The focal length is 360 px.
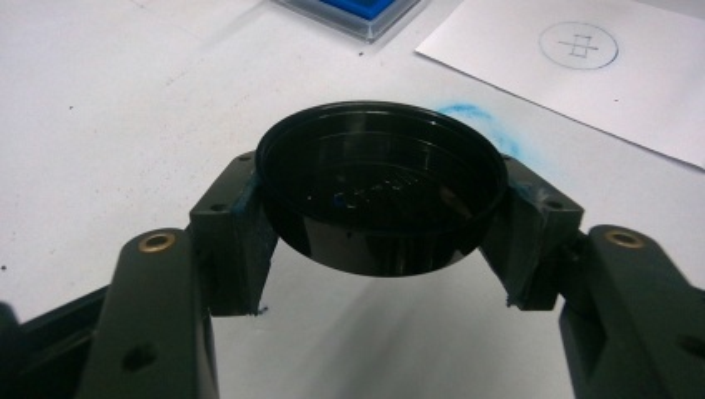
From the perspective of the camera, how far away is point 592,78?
0.183 metres

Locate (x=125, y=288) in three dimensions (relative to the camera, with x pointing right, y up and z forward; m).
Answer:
(-0.040, -0.015, 0.062)

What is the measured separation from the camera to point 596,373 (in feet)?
0.205

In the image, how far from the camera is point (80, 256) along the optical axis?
0.156m

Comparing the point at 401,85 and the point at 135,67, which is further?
the point at 135,67

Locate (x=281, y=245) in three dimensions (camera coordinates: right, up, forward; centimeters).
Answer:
(-3.0, -1.9, 15.1)

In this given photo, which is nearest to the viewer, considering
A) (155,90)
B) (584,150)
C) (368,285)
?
(368,285)

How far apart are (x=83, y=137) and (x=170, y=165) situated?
5.8cm

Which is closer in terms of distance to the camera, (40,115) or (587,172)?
(587,172)

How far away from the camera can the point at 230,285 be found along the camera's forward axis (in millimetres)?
79

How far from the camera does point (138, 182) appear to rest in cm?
17.4

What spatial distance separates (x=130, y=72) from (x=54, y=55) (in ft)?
0.201

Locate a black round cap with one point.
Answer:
(383,200)

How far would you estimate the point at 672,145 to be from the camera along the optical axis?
0.524 feet

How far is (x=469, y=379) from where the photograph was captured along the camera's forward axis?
0.122 meters

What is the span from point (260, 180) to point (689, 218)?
167mm

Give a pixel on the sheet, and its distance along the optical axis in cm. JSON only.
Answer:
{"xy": [581, 75], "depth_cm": 18.5}

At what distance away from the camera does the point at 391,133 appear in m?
0.113

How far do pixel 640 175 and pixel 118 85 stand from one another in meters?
0.274
